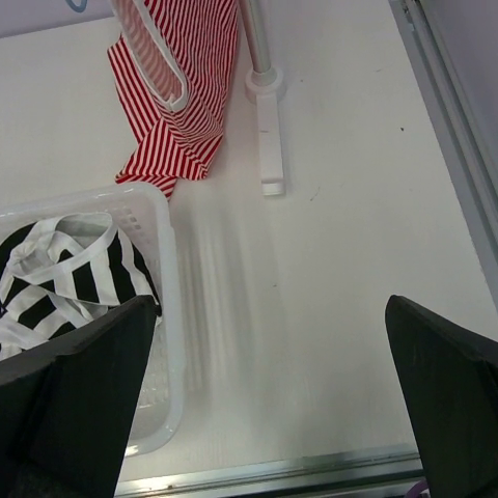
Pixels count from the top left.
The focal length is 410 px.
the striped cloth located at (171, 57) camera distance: 0.345 m
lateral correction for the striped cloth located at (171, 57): 0.084 m left
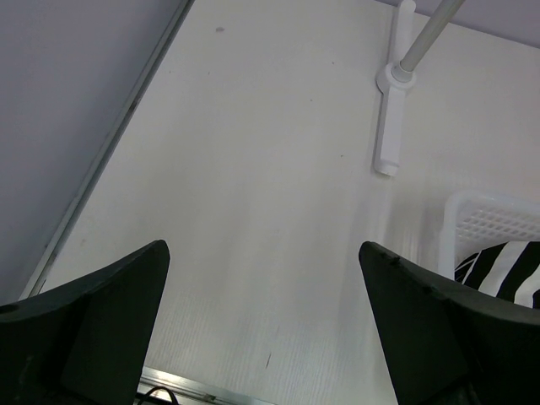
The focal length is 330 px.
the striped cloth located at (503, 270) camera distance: 0.381 m
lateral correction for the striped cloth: 0.273 m right
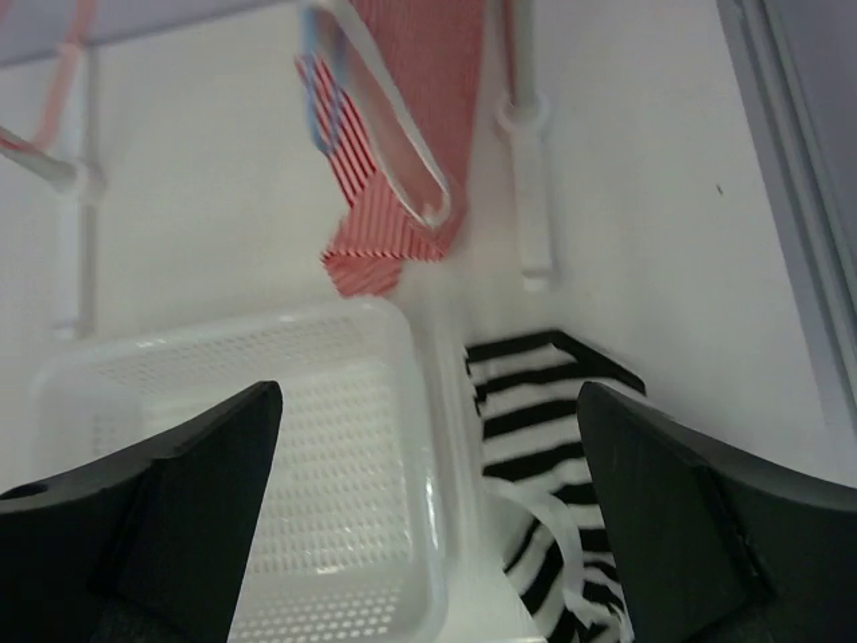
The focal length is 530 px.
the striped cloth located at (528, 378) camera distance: 0.449 m
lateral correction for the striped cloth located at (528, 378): 0.083 m right
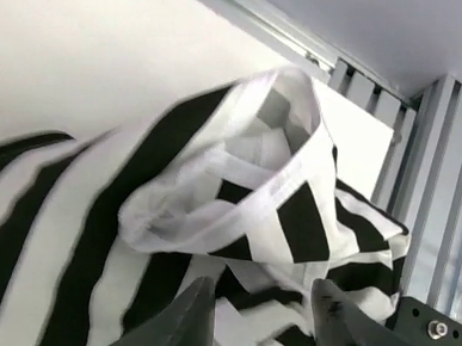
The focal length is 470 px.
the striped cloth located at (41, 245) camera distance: 0.201 m
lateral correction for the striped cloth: 0.099 m left
